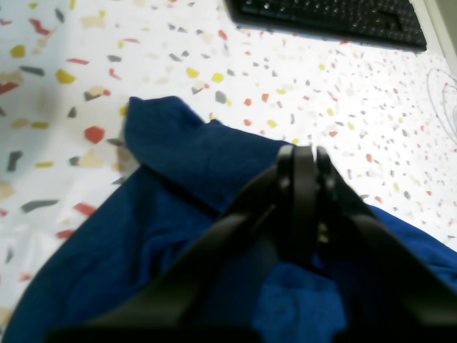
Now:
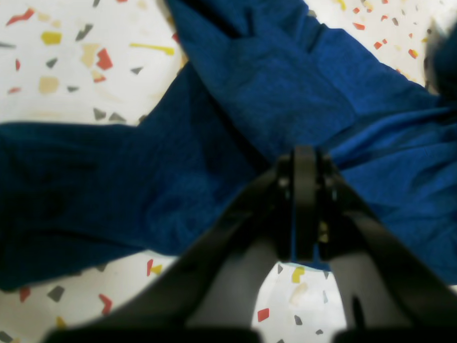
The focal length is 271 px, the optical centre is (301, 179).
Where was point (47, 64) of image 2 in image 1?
out of view
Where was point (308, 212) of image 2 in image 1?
on the gripper
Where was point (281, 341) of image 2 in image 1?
out of view
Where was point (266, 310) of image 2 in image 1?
out of view
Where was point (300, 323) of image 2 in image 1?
out of view
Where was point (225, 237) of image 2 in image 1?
on the gripper
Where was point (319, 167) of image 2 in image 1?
on the gripper
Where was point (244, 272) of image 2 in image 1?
on the gripper
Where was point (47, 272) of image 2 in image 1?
out of view
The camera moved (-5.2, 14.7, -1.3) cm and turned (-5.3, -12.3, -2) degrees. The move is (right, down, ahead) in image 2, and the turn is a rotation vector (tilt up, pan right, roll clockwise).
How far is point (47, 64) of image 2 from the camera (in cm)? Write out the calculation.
Same point in image 1: out of view, so can't triangulate
Depth by eye ~ 17.5 cm
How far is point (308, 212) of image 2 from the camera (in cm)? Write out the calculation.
Same point in image 1: it moves with the camera, so can't triangulate
Depth by eye ~ 9.3 cm
